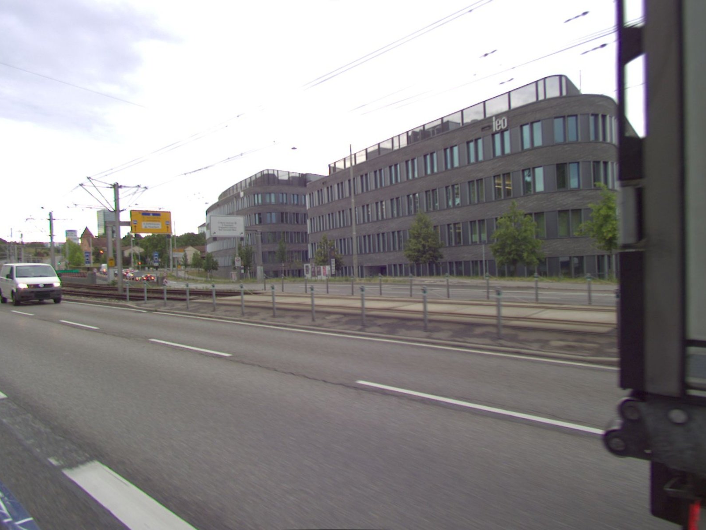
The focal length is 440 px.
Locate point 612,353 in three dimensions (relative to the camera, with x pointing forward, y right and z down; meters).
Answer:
(7.11, 4.09, 1.37)

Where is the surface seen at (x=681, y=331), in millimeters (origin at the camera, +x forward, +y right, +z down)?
(9600, 6939, 1365)

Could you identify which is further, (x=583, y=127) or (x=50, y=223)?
(x=50, y=223)

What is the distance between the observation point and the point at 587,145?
1.04 m

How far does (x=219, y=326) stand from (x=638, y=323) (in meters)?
10.4

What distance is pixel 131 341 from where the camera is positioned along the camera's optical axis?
32.4 ft

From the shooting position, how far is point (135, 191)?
3180 cm

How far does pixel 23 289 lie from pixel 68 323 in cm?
970

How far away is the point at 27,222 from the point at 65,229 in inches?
139

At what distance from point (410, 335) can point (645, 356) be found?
13.8 ft

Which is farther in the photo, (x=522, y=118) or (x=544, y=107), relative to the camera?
(x=544, y=107)

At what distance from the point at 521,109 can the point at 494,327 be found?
904 centimetres

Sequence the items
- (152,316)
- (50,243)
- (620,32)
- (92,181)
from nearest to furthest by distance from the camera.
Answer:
(620,32)
(152,316)
(92,181)
(50,243)

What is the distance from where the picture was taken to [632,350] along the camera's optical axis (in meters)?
7.19

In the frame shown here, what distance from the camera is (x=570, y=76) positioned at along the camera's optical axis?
1055 mm

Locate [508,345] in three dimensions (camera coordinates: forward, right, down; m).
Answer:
(8.14, 2.83, 1.43)

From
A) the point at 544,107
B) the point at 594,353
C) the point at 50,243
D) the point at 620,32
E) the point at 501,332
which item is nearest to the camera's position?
the point at 620,32

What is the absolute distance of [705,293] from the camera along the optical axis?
20.7 meters

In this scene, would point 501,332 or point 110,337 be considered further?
point 110,337

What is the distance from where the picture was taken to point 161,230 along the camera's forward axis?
1923 inches

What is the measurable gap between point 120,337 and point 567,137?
11.4 m

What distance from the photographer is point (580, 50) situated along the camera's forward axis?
3.68 feet

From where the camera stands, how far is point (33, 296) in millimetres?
20650
